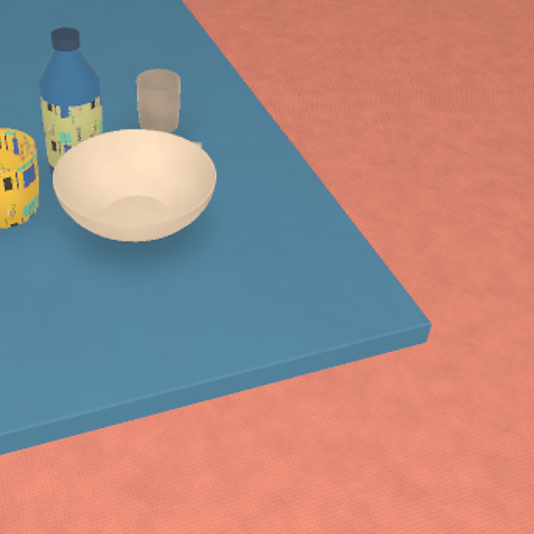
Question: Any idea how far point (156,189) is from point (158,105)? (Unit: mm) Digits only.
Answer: 129

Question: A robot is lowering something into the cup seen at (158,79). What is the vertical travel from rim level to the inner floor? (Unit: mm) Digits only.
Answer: 63

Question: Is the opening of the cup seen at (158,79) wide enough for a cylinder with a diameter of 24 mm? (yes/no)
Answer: Yes

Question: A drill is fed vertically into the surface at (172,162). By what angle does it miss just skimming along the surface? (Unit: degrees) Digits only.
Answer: 38

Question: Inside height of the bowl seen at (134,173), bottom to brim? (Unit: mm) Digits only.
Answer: 57

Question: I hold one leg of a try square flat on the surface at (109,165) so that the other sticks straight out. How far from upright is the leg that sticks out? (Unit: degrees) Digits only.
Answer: 47

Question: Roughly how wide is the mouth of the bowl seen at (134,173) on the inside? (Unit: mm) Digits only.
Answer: 168

